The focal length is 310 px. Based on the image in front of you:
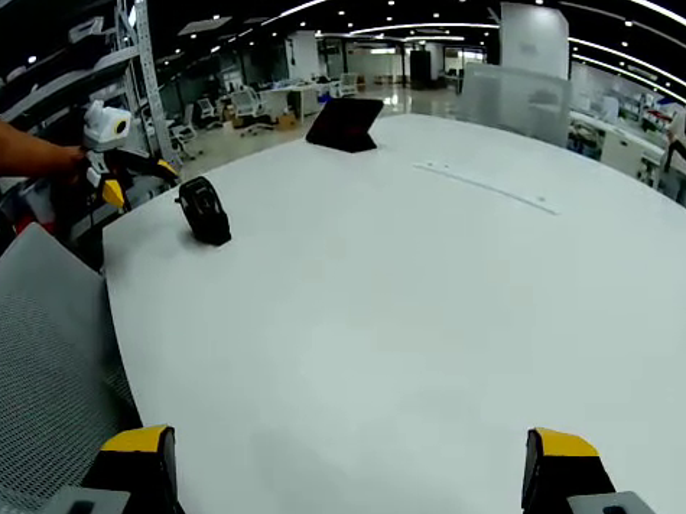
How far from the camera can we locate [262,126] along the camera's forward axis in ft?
14.235

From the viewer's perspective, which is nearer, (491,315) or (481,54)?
(491,315)

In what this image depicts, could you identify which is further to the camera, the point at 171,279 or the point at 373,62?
the point at 373,62

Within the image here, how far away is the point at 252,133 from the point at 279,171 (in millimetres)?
4098

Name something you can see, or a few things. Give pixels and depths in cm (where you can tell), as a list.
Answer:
- tape measure [207,208]: 39.0 cm
- grey mesh chair [31,374]

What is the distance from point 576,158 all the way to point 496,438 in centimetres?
79.1

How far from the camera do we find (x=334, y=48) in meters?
5.246

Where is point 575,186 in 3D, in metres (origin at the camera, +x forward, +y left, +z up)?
(0.460, -0.450, 0.148)

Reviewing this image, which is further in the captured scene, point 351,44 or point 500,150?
point 351,44

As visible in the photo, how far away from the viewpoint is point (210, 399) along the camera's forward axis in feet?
0.685

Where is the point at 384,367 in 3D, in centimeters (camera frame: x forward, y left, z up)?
(22.2, -3.2, -8.4)

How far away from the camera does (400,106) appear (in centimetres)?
408.7

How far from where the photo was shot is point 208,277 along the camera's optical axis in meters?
0.339

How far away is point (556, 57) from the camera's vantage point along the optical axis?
3.086 meters

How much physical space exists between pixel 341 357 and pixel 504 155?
23.75 inches

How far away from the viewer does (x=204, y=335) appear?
0.266 meters

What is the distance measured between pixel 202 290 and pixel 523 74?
1.294m

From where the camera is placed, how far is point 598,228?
0.344 meters
